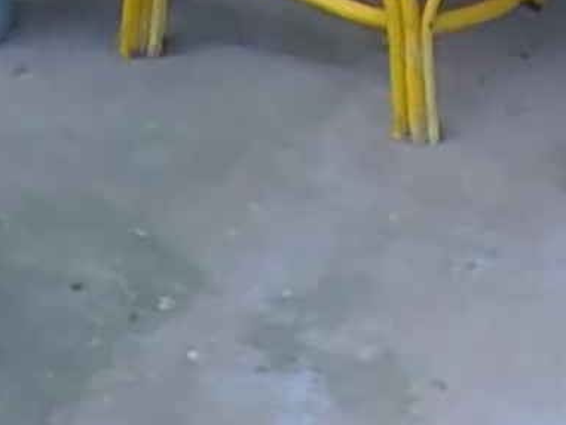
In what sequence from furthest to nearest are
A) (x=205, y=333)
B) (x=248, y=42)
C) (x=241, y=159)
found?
(x=248, y=42) > (x=241, y=159) > (x=205, y=333)

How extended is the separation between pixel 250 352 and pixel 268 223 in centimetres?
25.4

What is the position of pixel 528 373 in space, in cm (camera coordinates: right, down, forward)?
(24.5, 16.1, 120.1)

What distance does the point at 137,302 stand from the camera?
49.68 inches

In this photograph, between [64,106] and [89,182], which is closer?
[89,182]

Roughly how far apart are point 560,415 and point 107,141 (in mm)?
750

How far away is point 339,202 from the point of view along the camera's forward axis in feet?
4.771

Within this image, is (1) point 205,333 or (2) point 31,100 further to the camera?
(2) point 31,100

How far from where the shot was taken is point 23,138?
159.4cm

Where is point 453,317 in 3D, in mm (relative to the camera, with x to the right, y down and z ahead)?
(180, 110, 1264)

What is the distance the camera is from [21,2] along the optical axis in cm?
189.7

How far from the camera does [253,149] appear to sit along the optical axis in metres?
1.618

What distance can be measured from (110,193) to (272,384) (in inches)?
15.98

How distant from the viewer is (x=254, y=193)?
1473mm

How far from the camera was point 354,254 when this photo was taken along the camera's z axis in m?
1.352

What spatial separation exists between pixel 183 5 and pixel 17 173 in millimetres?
430

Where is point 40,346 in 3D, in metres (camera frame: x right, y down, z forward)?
(-0.233, 0.128, 1.185)

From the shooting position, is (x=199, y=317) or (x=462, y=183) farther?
(x=462, y=183)

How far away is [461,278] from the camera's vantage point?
1.315 metres

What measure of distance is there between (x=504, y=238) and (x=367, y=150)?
29.9 cm

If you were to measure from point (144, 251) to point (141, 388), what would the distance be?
21.1 cm

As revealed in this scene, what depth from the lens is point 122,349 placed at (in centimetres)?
119.6

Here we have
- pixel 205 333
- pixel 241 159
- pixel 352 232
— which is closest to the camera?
pixel 205 333
